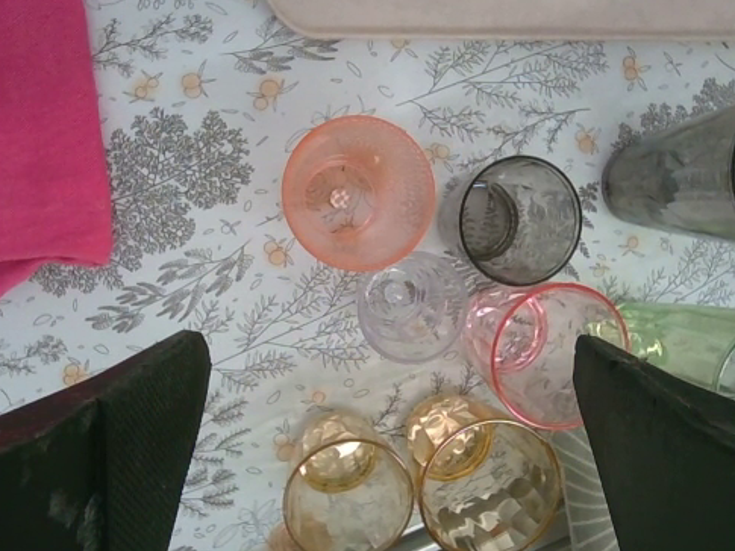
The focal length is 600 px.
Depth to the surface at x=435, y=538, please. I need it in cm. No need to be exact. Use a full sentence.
The distance from the camera to the surface at x=435, y=538 is 32 cm.
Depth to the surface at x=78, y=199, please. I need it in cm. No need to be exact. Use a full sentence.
In camera coordinates, the surface at x=78, y=199 has a depth of 34 cm.
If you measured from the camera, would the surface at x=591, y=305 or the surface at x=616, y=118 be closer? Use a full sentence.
Comparing the surface at x=591, y=305 with the surface at x=616, y=118, the nearer to the camera is the surface at x=591, y=305.
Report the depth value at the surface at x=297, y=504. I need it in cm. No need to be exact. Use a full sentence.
In camera coordinates, the surface at x=297, y=504 has a depth of 36 cm.
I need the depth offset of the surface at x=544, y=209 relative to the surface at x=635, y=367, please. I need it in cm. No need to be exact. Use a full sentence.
Compared with the surface at x=635, y=367, the surface at x=544, y=209 is farther from the lens by 26 cm.
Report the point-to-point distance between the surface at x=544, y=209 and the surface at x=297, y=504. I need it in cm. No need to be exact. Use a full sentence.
The straight-line distance between the surface at x=544, y=209 and the surface at x=297, y=504 is 24 cm.
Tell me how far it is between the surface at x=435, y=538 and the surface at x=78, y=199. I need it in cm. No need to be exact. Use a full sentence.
Taking depth into account, the surface at x=435, y=538 and the surface at x=78, y=199 are 28 cm apart.
